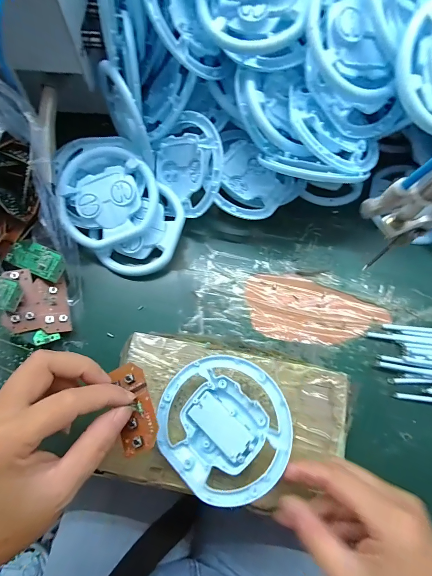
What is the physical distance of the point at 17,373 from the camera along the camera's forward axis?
178mm

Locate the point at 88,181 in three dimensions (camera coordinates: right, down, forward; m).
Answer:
(-0.135, -0.111, 0.319)

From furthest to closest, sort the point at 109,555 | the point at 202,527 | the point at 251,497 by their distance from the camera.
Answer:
the point at 202,527, the point at 109,555, the point at 251,497

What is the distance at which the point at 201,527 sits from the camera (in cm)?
38.3

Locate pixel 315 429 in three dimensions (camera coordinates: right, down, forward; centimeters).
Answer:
(8.6, 12.3, 26.3)

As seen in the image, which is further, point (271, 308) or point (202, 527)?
point (202, 527)

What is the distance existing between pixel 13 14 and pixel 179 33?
0.128 m

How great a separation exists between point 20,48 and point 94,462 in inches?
12.45

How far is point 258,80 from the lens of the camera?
29.2 centimetres

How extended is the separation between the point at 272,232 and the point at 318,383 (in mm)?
171

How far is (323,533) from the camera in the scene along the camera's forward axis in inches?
7.45

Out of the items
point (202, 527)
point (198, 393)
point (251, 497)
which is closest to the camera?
point (251, 497)

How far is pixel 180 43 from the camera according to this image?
27.1 cm

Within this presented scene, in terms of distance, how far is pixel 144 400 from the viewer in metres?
0.205

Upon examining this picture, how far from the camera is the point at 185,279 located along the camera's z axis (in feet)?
1.069

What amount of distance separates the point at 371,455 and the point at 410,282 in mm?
187

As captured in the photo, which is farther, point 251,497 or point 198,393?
point 198,393

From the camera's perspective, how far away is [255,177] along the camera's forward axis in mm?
339

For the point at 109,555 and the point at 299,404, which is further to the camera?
the point at 109,555

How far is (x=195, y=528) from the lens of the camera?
38.5 cm

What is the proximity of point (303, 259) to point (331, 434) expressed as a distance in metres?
0.179

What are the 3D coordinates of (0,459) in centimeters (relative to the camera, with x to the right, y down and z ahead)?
(-10.9, 8.7, 14.7)

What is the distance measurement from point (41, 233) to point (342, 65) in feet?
1.028
